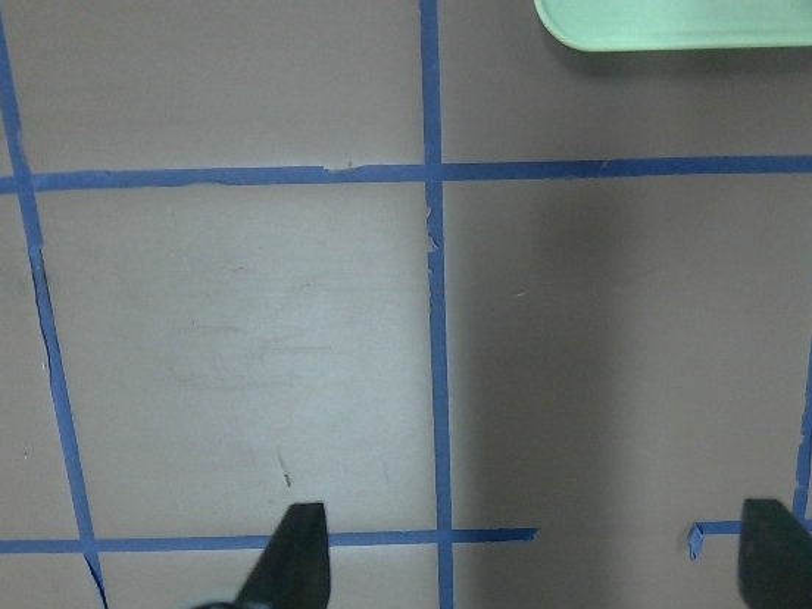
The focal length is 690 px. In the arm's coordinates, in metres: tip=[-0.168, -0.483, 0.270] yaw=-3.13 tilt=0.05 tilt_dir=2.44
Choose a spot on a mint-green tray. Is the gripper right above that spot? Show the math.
Mint-green tray: pixel (593, 25)
Going straight down, the gripper lands at: (494, 309)
Gap right in the picture ≈ 0.057 m
Gap up in the picture ≈ 0.159 m
Picture right, in the arm's axes = (cos(yaw), sin(yaw)) = (cos(-3.13), sin(-3.13)) = (-1.000, -0.012)
Picture up, in the arm's axes = (-sin(yaw), cos(yaw)) = (0.012, -1.000)
Move = gap right * picture right + gap up * picture up = 0.057 * (-1.000, -0.012) + 0.159 * (0.012, -1.000) = (-0.055, -0.160) m
Goal = tip + move = (-0.168, -0.483) + (-0.055, -0.160) = (-0.223, -0.643) m
Length of the move = sqrt((-0.055)^2 + (-0.160)^2) = 0.169 m
Lined up (within 0.02 m)? 0.169 >= 0.02, so no
